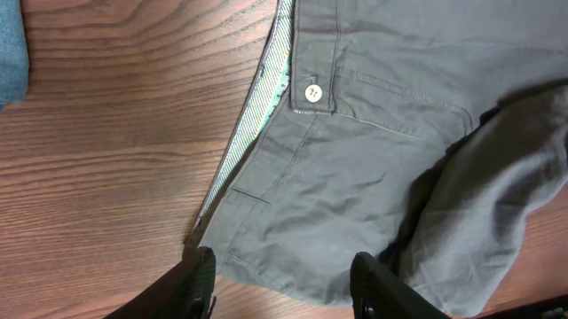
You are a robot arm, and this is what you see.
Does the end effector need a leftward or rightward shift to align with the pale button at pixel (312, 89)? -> right
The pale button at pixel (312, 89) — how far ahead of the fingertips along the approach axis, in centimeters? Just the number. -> 19.9
